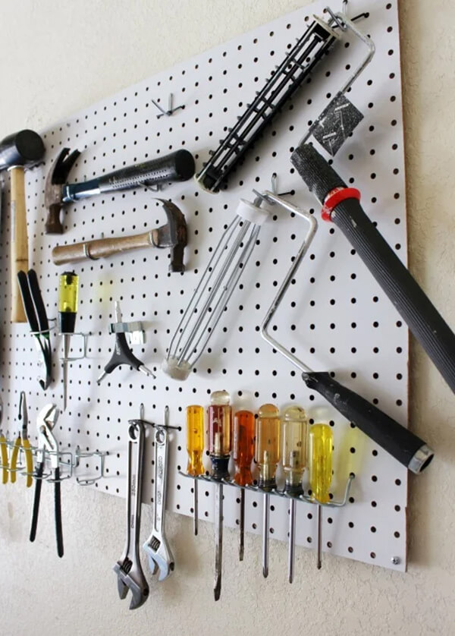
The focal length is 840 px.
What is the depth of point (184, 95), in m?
1.204
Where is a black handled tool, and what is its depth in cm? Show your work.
Pixel: (336, 390)
Edges: (263, 194), (413, 472)
Size in the image = sqrt((413 - 263)^2 + (472 - 194)^2) = 316 px
Actual size: about 35.7 cm
Distance = focal length * actual size / size in the image = 840 * 35.7 / 316 = 94.9 cm
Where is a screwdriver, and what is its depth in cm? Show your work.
Pixel: (219, 470)
Edges: (218, 599), (221, 391)
Size in the image = sqrt((221 - 218)^2 + (599 - 391)^2) = 208 px
Actual size: about 26.8 cm
Distance = focal length * actual size / size in the image = 840 * 26.8 / 208 = 108.2 cm
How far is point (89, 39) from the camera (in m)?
1.404
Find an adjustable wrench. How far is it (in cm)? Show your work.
Pixel: (133, 525)
Edges: (130, 609), (136, 420)
Size in the image = sqrt((136 - 130)^2 + (609 - 420)^2) = 189 px
Actual size: about 27.3 cm
Distance = focal length * actual size / size in the image = 840 * 27.3 / 189 = 121.3 cm
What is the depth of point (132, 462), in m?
1.232
